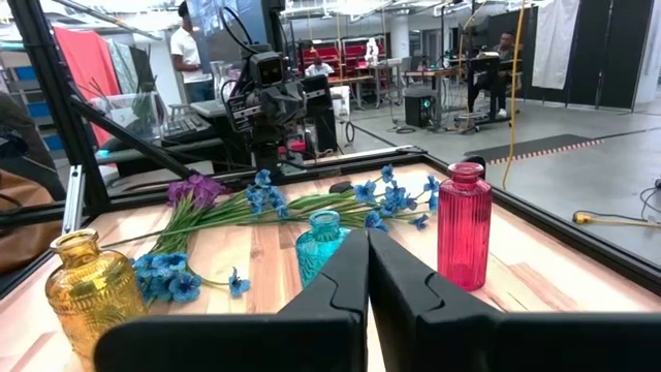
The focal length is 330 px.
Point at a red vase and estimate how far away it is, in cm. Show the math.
Pixel: (465, 195)
Endpoints: (438, 225), (488, 227)
Size in the image = √((488 − 438)² + (227 − 225)²) = 50 px
True size ≈ 5.0 cm
Depth = focal length × true size / size in the image = 330 × 5.0 / 50 = 33.0 cm
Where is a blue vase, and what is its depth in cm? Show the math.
Pixel: (320, 241)
Endpoints: (298, 266), (337, 214)
Size in the image = √((337 − 298)² + (266 − 214)²) = 65 px
True size ≈ 6.5 cm
Depth = focal length × true size / size in the image = 330 × 6.5 / 65 = 33.0 cm
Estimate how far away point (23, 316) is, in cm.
37.3
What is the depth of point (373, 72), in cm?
505.8
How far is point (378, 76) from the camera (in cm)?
499.5
